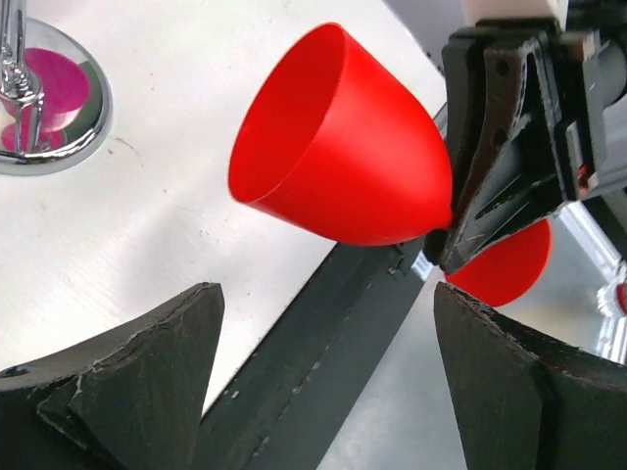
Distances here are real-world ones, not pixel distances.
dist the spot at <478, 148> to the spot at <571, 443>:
7.4 inches
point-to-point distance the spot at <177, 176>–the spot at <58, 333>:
7.0 inches
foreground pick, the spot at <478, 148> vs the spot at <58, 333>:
the spot at <478, 148>
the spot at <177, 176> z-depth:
17.3 inches
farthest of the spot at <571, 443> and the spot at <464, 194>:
the spot at <464, 194>
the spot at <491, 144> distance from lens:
8.5 inches
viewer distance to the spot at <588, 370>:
2.8 inches
